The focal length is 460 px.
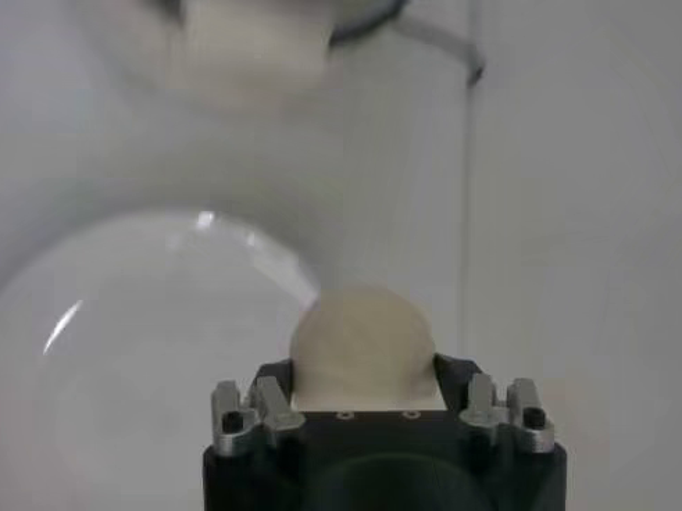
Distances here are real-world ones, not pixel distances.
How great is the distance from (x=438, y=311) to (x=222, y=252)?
0.26 metres

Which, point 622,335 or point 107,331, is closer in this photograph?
point 107,331

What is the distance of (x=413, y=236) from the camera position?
539mm

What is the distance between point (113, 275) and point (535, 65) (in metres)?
0.59

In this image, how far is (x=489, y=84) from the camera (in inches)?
23.42

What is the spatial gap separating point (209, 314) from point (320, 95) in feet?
0.85

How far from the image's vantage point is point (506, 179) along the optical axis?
1.966 ft

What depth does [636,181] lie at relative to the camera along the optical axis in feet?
2.27

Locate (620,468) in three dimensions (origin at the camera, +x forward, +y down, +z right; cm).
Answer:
(65.5, 31.0, 40.7)

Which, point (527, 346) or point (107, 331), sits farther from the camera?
point (527, 346)

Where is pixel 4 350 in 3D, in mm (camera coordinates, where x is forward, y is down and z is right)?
(361, 74, -263)

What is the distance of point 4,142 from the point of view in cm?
37.6

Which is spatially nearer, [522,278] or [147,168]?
[147,168]

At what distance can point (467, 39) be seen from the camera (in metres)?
0.59

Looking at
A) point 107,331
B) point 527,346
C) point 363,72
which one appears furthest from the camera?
point 527,346

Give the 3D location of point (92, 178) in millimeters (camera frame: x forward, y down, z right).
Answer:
(401, -67, -215)

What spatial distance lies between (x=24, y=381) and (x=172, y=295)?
5.12 inches

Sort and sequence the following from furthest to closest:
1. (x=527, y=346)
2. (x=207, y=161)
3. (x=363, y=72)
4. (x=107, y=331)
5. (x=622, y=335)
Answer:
(x=622, y=335)
(x=527, y=346)
(x=363, y=72)
(x=207, y=161)
(x=107, y=331)

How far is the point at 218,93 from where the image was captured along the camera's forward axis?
1.480ft

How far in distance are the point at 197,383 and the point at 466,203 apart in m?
0.37

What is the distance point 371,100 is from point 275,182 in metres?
0.15

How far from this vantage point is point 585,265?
25.61 inches

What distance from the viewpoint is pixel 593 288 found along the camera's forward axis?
0.66 metres
